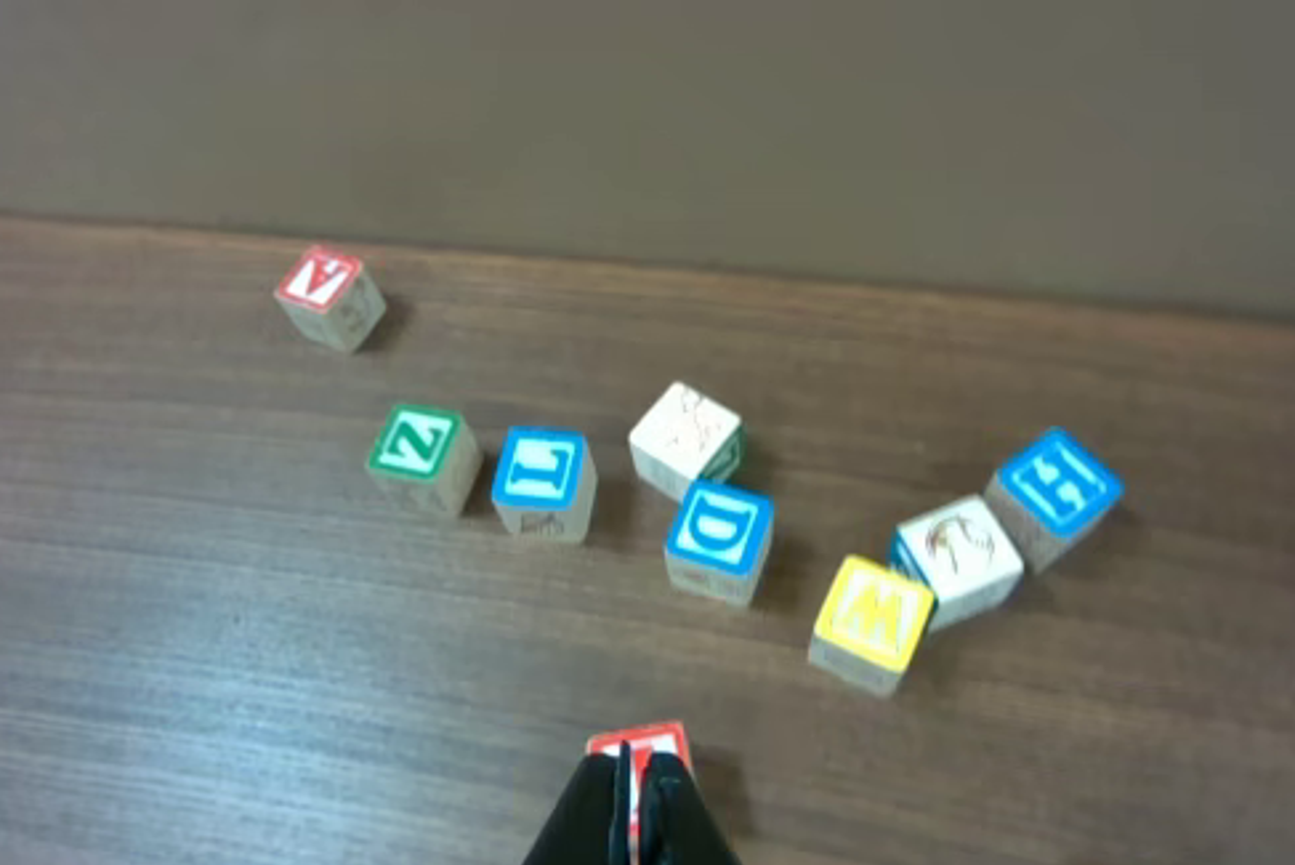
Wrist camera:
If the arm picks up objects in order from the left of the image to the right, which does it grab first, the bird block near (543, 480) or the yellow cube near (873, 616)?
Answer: the bird block
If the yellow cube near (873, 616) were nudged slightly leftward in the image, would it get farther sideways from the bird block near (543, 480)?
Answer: no
